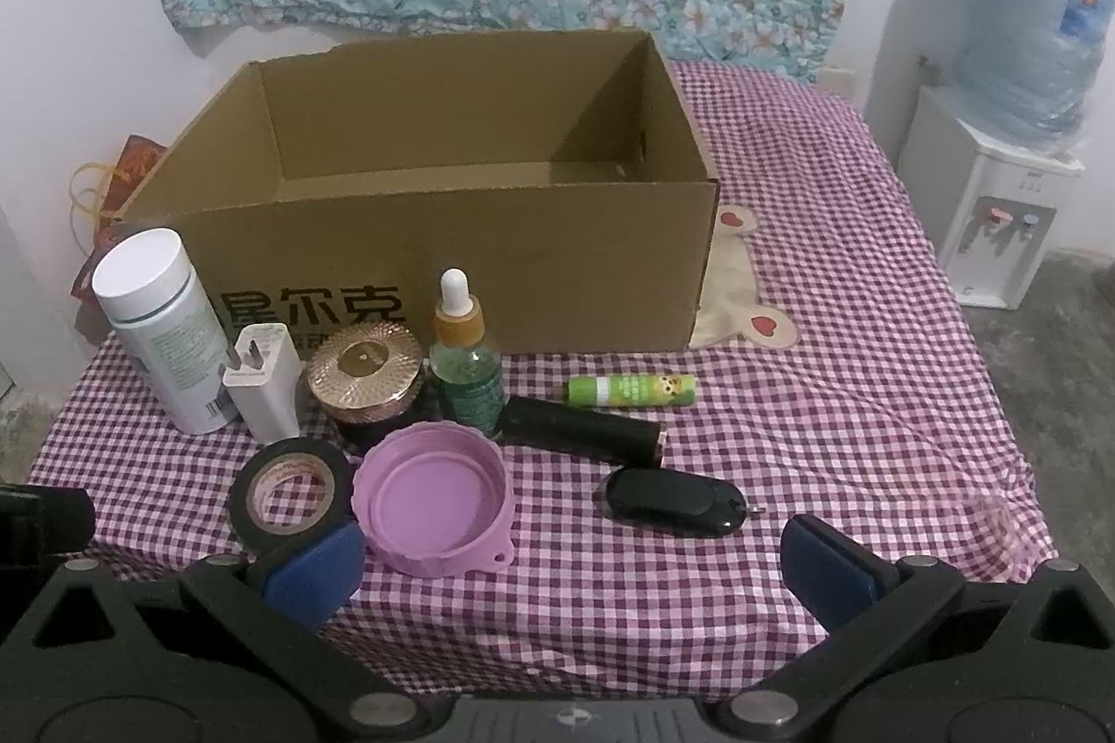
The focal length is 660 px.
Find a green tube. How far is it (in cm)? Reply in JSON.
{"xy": [633, 392], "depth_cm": 33.1}
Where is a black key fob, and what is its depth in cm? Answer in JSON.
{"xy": [672, 505], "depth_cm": 28.7}
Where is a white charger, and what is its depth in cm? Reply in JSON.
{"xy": [264, 382], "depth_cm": 28.8}
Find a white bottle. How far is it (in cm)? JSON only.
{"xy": [155, 329], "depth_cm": 26.2}
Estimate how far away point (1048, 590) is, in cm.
6.9
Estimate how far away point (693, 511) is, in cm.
28.5
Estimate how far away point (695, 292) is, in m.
0.331
